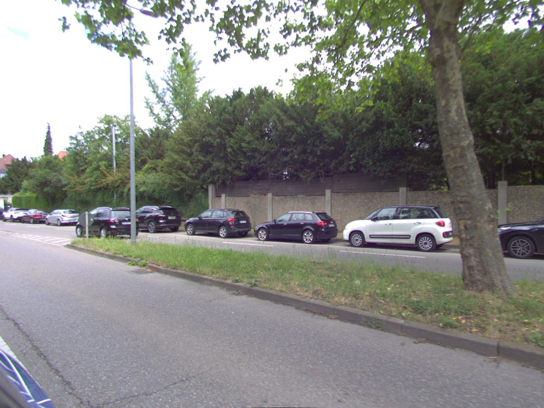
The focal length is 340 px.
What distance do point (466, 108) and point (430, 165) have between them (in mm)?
11301

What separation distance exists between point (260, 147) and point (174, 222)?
281 inches

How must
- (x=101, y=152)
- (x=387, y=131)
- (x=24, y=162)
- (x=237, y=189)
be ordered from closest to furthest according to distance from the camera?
(x=387, y=131)
(x=237, y=189)
(x=101, y=152)
(x=24, y=162)

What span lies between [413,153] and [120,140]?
28929mm

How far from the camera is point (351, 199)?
17444 mm

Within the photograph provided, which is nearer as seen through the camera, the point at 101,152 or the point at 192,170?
the point at 192,170

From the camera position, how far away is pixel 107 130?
104 ft

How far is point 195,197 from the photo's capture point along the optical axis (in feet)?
80.4

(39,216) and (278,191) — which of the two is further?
(39,216)

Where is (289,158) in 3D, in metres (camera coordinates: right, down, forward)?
(0.98, -2.45, 18.70)

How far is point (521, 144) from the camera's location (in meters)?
13.1

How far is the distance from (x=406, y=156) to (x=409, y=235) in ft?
15.8

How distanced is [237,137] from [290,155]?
136 inches

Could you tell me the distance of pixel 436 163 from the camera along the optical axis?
1500 centimetres

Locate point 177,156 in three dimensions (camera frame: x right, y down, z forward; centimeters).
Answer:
(-646, -319, 2358)

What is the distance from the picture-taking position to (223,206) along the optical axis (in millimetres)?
23001

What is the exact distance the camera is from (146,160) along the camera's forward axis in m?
27.5

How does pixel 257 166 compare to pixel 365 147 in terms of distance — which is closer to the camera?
pixel 365 147

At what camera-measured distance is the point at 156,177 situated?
24414 mm

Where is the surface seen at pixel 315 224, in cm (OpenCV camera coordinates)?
(189, 88, 1474)

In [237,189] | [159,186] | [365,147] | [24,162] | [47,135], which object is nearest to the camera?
[365,147]

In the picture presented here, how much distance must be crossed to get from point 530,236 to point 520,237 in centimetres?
28

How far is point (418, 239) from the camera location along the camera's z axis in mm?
11918
